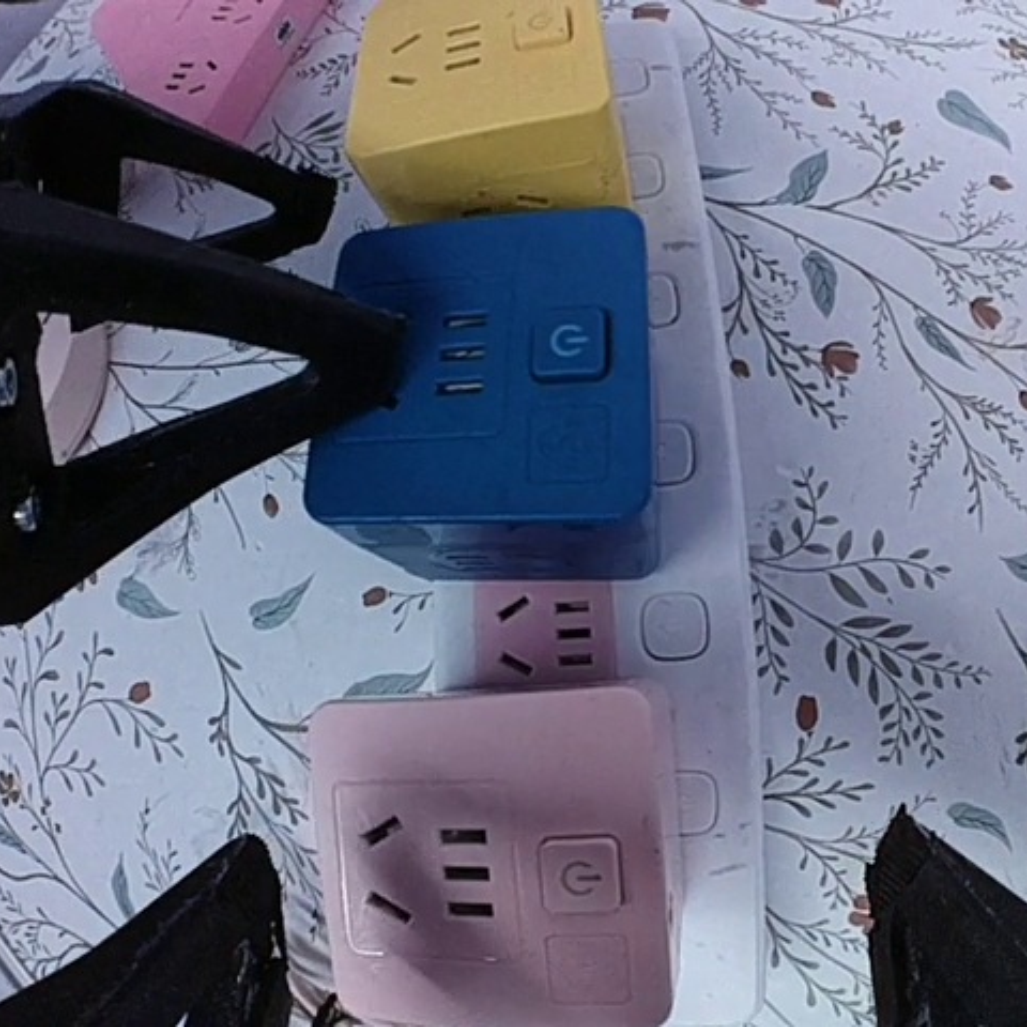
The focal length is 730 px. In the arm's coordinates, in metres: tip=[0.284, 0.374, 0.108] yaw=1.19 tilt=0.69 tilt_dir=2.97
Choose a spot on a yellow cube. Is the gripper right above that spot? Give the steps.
Yellow cube: at (484, 101)
Going straight down, the gripper lands at: (585, 867)
Offset right in the image ≈ -0.017 m
Offset up in the image ≈ 0.144 m
Image right, in the arm's axes = (cos(yaw), sin(yaw)) = (cos(1.19), sin(1.19)) = (0.372, 0.928)
Image up, in the arm's axes = (-sin(yaw), cos(yaw)) = (-0.928, 0.372)
Move = offset right × image right + offset up × image up = -0.017 × (0.372, 0.928) + 0.144 × (-0.928, 0.372) = (-0.140, 0.038) m
Target = tip + move = (0.284, 0.374) + (-0.140, 0.038) = (0.144, 0.412) m
Length of the move = √((-0.140)² + 0.038²) = 0.145 m
Lined up (within 0.02 m)? 0.145 ≥ 0.02, so no
